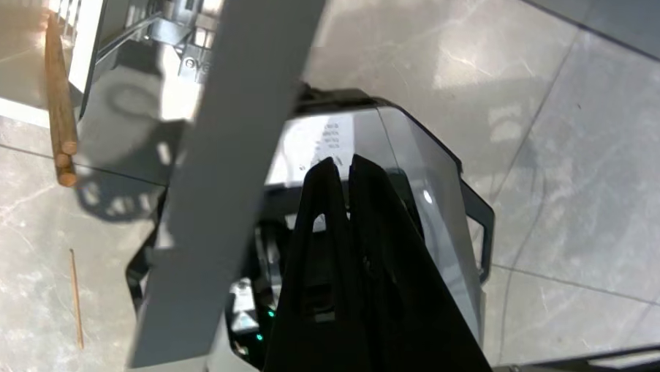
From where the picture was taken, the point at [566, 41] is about nine hundred eighty-seven millimetres away.
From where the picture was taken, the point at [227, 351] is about seven hundred thirty millimetres away.
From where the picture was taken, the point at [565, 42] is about nine hundred eighty-seven millimetres away.
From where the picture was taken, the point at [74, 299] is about nine hundred thirty-two millimetres away.
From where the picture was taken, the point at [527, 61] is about nine hundred eighty-eight millimetres away.
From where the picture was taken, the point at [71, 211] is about eight hundred sixty millimetres away.
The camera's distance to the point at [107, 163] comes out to eight hundred forty-three millimetres.
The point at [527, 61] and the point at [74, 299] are one thousand thirty-six millimetres apart.
